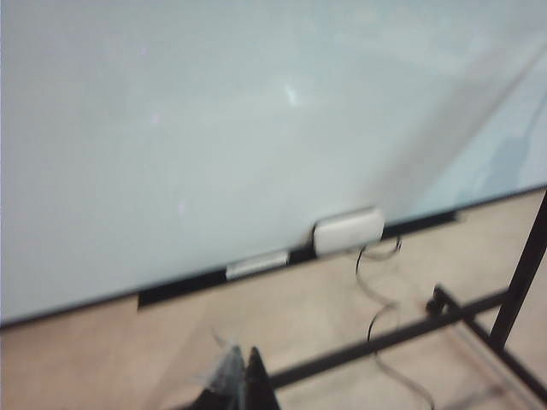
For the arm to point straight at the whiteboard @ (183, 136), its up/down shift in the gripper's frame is 8.6 centimetres down.
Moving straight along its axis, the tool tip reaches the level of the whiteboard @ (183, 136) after 41.9 centimetres.
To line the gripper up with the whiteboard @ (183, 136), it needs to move 12.1 centimetres left.
